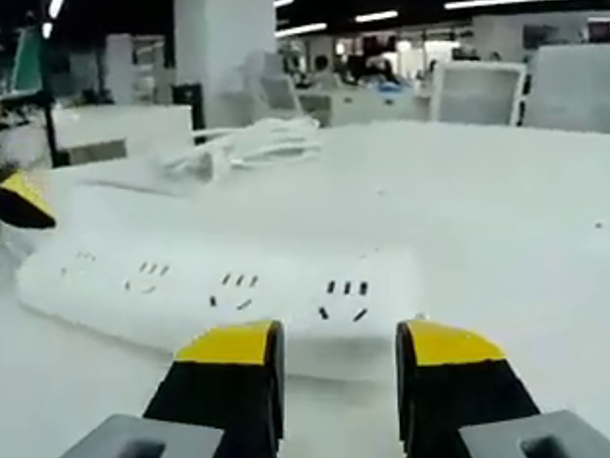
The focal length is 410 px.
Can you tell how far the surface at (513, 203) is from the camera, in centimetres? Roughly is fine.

Roughly 33 centimetres

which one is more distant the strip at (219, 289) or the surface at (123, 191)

The surface at (123, 191)

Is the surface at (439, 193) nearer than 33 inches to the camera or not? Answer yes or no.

Yes

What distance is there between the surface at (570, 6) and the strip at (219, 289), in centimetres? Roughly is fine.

Roughly 515 centimetres

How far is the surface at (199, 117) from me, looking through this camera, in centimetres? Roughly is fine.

Roughly 446 centimetres

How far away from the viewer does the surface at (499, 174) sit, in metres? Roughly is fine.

Roughly 0.42 metres

